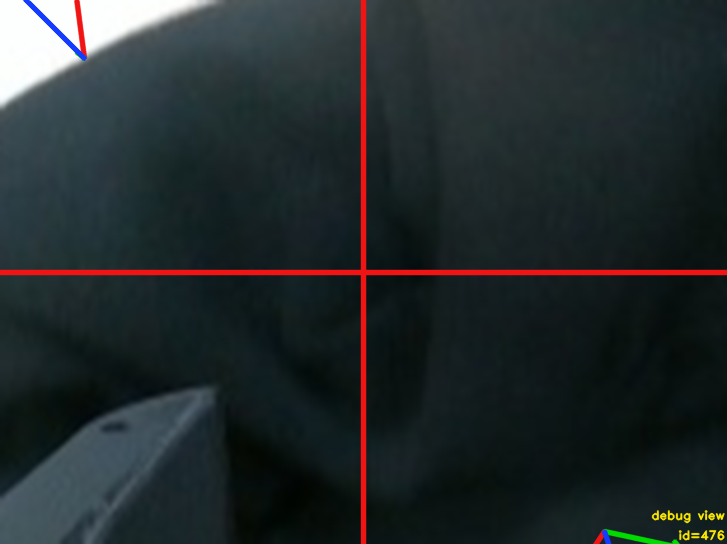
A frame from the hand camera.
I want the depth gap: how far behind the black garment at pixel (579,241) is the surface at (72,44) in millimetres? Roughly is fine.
105 mm.
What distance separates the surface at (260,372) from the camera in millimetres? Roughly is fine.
136 mm.
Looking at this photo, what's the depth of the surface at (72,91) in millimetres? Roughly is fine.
152 mm.
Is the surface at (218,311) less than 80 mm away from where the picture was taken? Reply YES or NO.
NO.
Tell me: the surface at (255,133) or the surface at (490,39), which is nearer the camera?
The surface at (490,39).
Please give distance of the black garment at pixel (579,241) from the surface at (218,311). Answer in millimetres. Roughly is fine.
48 mm.
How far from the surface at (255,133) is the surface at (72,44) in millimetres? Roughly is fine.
100 mm.
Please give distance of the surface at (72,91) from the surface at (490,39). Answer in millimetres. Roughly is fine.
61 mm.
